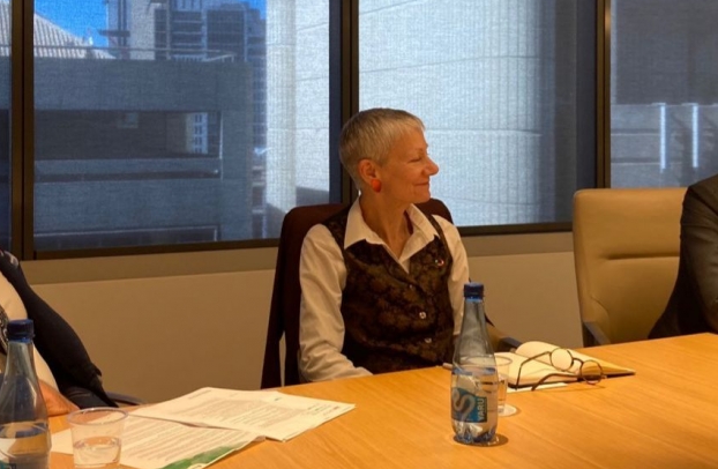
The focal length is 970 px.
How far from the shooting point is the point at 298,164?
13.8ft

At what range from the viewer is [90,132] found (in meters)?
3.77

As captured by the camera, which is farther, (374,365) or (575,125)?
(575,125)

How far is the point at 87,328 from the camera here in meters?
3.70

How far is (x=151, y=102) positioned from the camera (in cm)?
387

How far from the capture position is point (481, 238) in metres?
4.54

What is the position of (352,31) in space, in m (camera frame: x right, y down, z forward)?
(-0.03, -0.89, 4.24)

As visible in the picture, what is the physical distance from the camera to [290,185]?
4191 millimetres

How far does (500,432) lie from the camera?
1718 mm

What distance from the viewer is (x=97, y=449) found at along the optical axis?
58.5 inches

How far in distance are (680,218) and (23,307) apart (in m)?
2.00

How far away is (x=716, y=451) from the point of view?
5.30 feet

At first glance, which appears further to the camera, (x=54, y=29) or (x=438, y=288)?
(x=54, y=29)

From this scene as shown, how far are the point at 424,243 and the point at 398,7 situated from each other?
196 cm

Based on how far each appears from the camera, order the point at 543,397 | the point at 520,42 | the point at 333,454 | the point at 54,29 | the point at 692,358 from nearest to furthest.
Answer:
1. the point at 333,454
2. the point at 543,397
3. the point at 692,358
4. the point at 54,29
5. the point at 520,42

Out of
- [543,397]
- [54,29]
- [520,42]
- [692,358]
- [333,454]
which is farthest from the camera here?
[520,42]

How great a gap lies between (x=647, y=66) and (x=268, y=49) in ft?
6.81

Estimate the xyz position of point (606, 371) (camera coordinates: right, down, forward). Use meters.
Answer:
(0.54, 0.30, 2.12)

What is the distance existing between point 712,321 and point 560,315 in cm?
208

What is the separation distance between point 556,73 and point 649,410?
10.5ft

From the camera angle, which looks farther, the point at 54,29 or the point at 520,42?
the point at 520,42

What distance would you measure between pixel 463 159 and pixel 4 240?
212 centimetres

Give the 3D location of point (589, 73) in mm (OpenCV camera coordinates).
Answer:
(1155, -808, 4862)
